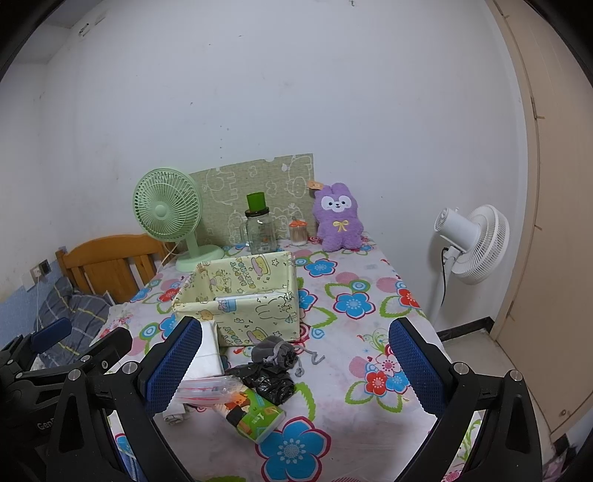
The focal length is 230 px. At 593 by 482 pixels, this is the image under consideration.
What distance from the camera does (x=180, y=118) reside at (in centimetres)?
62.1

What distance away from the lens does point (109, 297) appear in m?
0.86

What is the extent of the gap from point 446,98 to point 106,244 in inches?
60.77

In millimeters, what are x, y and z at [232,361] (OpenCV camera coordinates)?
(-97, 170, 323)

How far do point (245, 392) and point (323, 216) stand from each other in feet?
1.73

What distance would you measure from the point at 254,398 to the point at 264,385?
0.072 ft

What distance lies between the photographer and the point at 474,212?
2.028ft

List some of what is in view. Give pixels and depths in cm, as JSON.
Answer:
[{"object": "small green carton", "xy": [259, 413], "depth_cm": 21.3}, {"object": "grey drawstring pouch", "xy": [274, 350], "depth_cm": 29.3}, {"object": "crumpled black plastic bag", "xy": [265, 380], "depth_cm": 25.3}]

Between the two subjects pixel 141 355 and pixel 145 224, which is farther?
pixel 145 224

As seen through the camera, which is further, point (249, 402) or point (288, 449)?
point (249, 402)

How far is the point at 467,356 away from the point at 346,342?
1137 millimetres

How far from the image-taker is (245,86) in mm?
586

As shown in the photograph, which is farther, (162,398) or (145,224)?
(145,224)

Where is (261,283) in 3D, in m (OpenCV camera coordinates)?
(-0.069, 0.061, 0.462)

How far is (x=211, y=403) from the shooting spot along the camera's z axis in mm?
218

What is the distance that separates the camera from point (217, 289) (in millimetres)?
470

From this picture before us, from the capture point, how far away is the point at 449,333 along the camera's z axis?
1022mm

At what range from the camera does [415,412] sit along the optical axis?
20.0 centimetres
